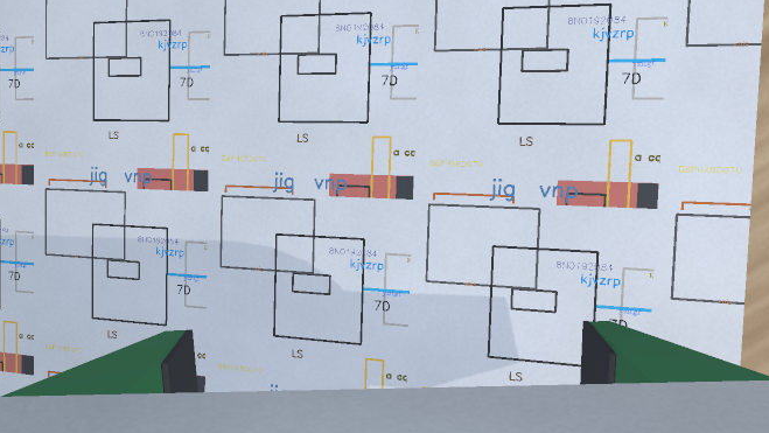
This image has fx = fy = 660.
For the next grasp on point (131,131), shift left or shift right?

left

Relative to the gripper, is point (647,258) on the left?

no

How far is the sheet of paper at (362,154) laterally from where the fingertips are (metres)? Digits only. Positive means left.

+0.006

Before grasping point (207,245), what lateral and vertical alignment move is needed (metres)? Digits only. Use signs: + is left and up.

+0.049, +0.014

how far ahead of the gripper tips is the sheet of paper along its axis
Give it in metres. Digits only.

0.035

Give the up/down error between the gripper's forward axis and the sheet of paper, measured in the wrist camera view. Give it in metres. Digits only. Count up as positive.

+0.040

